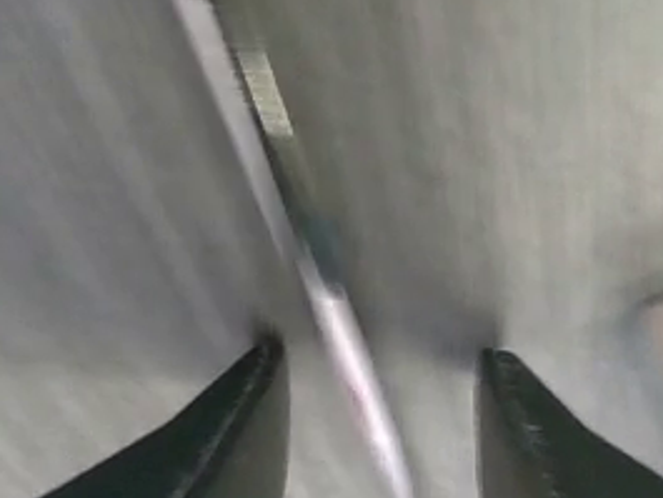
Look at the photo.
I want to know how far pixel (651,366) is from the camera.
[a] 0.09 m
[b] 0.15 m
b
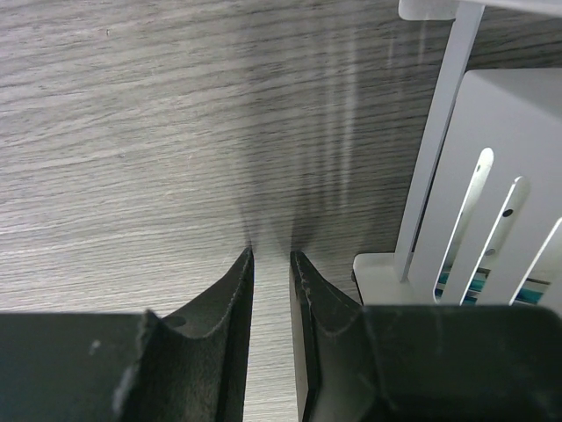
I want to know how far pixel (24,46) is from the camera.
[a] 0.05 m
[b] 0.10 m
b
